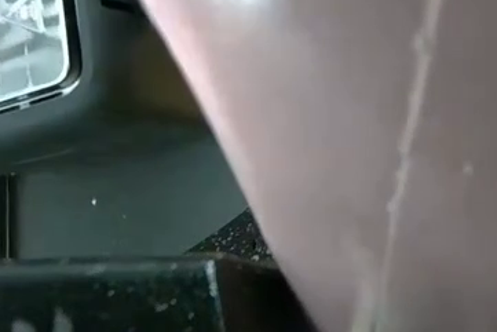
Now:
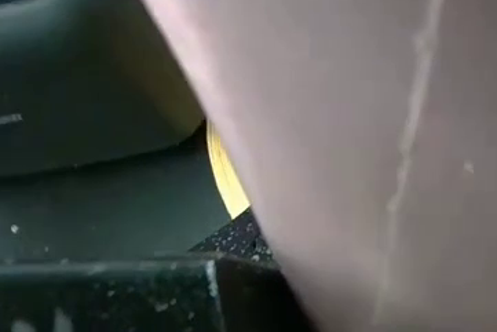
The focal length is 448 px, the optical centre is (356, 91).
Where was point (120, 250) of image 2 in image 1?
[181, 215]
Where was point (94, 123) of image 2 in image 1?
[134, 139]
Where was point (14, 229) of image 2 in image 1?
[92, 201]
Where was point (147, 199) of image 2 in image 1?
[193, 172]
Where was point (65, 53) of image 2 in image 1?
[98, 125]
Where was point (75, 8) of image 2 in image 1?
[95, 96]
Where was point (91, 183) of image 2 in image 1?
[142, 161]
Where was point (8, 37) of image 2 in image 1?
[47, 127]
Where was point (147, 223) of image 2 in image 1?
[198, 193]
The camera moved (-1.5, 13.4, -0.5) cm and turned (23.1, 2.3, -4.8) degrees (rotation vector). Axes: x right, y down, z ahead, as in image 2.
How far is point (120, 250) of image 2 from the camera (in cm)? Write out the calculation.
In image 1: (181, 215)
Lens distortion: small
Without the rotation = (181, 215) rotated by (-23.1, -2.3, 4.8) degrees = (96, 431)
Parallax in y = 431 − 250 = 181 px
Pixels from centre = 431 − 91 = 340 px
Depth = (focal length × move down − pixels from centre × move ahead) / parallax = (448 × 13.4 − 340 × (-0.5)) / 181 = (6003.2 − (-170)) / 181 = 6173.2 / 181 = 34.1 cm
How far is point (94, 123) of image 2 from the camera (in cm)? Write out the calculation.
In image 1: (134, 139)
Lens distortion: small
Without the rotation = (134, 139) rotated by (-23.1, -2.3, 4.8) degrees = (68, 321)
Parallax in y = 321 − 123 = 198 px
Pixels from centre = 321 − 91 = 230 px
Depth = (focal length × move down − pixels from centre × move ahead) / parallax = (448 × 13.4 − 230 × (-0.5)) / 198 = (6003.2 − (-115)) / 198 = 6118.2 / 198 = 30.9 cm
